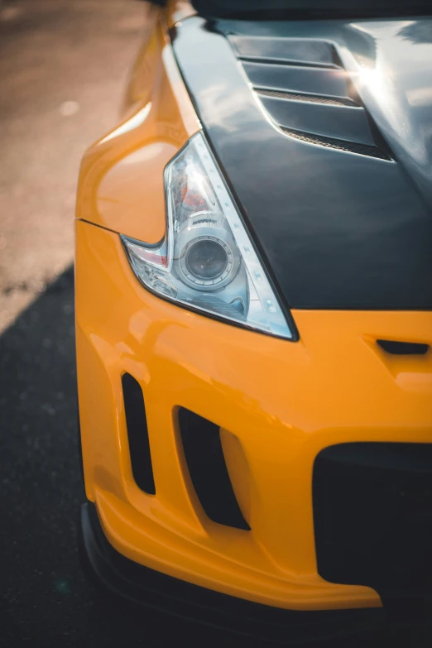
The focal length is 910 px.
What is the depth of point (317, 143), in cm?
200.8
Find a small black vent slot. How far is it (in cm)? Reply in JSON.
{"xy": [209, 469], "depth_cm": 183.4}
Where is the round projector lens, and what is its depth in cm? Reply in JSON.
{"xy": [206, 259], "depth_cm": 189.2}
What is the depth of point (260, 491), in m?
1.731
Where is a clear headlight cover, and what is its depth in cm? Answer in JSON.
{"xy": [206, 249], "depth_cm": 189.9}
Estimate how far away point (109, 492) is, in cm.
189.8
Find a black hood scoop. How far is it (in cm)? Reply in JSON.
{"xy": [308, 92], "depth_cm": 218.1}
